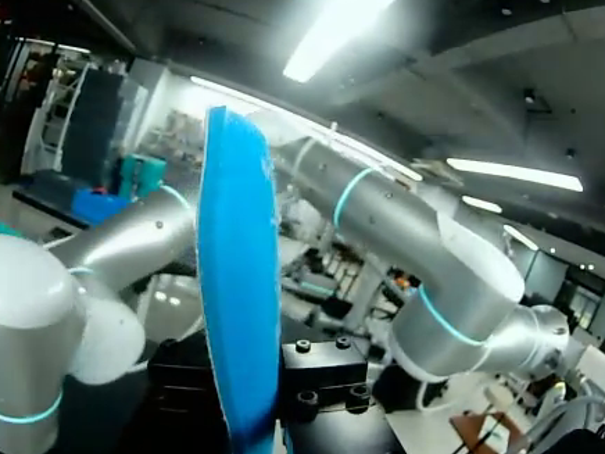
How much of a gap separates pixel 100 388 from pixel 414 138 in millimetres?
5437

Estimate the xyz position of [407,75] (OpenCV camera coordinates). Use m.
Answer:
(1.272, -1.698, 2.921)

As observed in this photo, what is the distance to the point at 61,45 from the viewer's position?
8.667ft

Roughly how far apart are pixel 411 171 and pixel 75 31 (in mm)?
6321

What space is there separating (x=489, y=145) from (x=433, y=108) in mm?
1089

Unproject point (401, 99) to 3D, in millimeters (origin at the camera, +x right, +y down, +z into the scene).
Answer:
(1427, -1718, 3634)

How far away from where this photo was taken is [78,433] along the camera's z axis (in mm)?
311

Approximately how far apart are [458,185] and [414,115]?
6.701 feet

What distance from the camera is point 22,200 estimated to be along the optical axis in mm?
1054

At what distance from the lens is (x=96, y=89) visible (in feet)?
4.353

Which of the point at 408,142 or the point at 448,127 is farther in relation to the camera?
the point at 408,142

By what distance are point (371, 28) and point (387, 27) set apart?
0.193 meters

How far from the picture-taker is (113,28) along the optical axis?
2.839 meters

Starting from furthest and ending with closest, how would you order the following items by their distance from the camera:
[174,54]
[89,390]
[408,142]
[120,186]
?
1. [408,142]
2. [174,54]
3. [120,186]
4. [89,390]

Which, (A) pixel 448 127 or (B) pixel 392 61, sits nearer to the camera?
(B) pixel 392 61

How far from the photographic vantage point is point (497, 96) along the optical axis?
7.655 ft

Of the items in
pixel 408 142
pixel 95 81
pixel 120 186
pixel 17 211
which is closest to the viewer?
pixel 17 211

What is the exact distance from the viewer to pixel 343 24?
1678 mm

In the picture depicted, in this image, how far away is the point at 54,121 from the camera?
2918mm

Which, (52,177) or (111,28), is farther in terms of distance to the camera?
(111,28)

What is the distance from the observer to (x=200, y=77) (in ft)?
13.702

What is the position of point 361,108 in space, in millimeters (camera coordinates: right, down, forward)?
(1050, -1966, 4639)

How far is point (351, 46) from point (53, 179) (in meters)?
3.158
